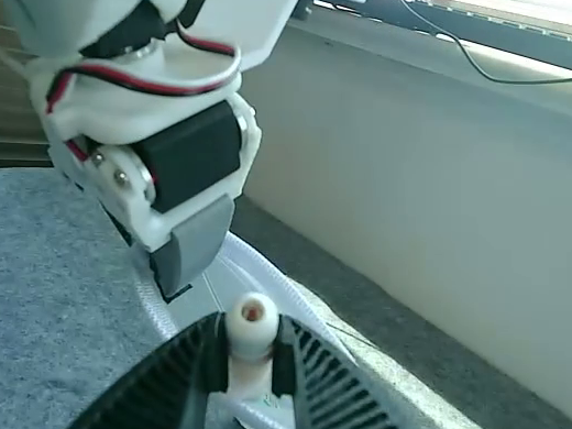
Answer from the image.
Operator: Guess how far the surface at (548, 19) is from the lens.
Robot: Around 77.4 centimeters
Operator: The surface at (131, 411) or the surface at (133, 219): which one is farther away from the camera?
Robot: The surface at (133, 219)
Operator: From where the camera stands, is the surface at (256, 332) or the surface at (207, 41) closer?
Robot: The surface at (256, 332)
